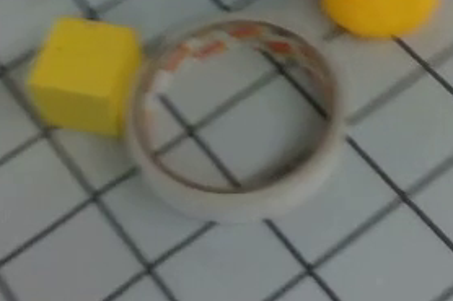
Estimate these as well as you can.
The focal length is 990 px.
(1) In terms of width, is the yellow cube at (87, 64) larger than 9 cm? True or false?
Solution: false
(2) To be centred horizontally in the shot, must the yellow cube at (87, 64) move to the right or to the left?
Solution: right
